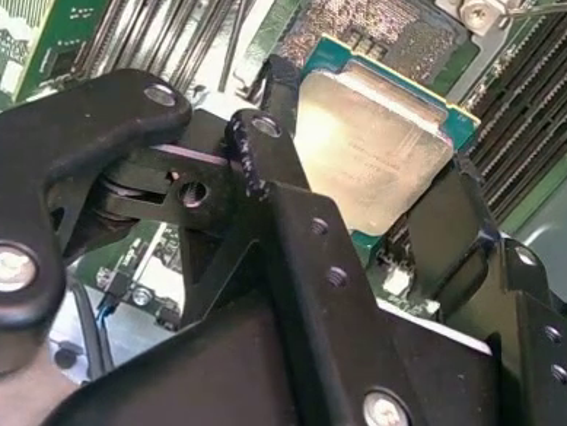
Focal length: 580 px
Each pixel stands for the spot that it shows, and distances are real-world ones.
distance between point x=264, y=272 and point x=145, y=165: 1.1 in
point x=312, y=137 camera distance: 5.6 in
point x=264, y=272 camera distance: 3.5 in
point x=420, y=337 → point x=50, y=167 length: 2.2 in
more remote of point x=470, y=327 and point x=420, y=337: point x=470, y=327
